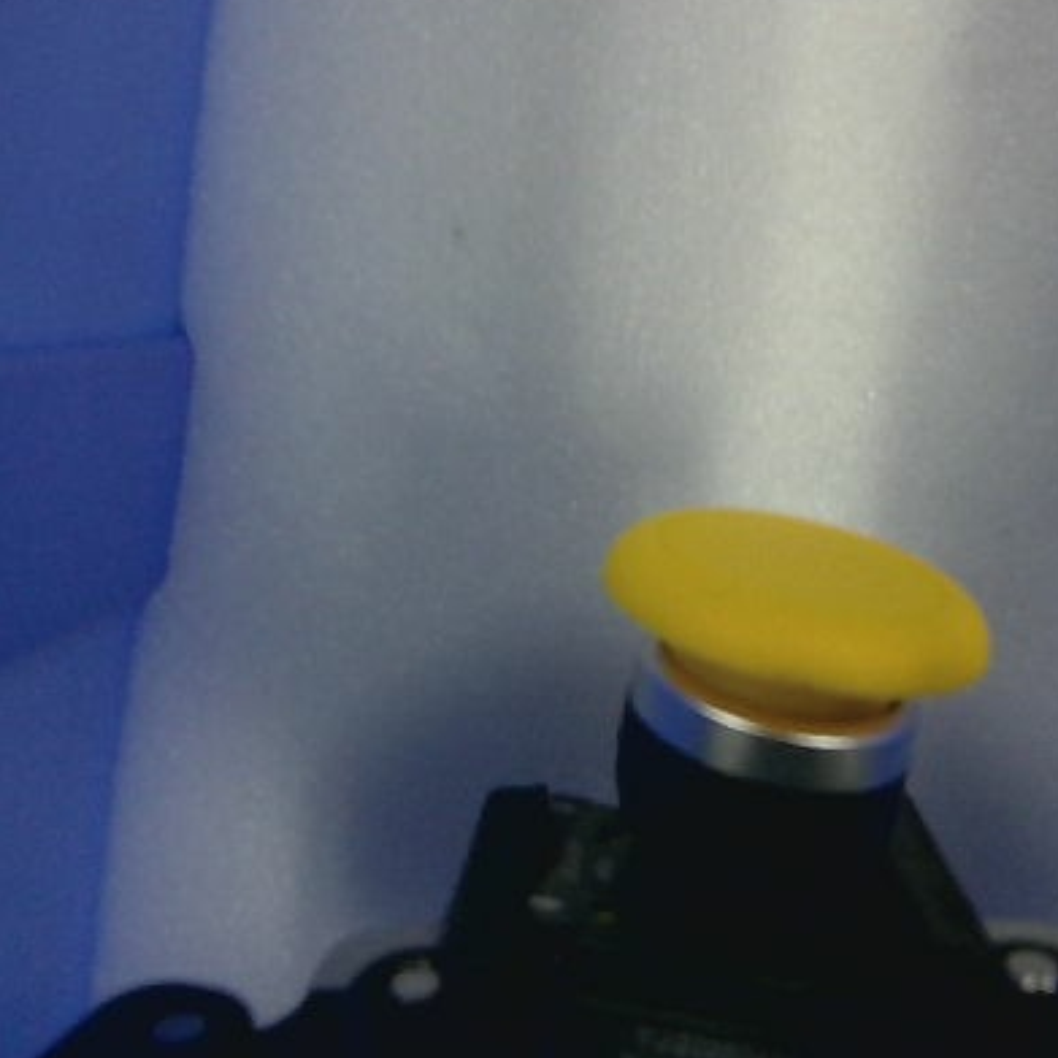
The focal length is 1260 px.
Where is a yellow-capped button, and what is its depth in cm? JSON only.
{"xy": [799, 623], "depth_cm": 13.7}
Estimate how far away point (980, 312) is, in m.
0.166
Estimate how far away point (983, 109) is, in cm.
16.4
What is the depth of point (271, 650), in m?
0.169
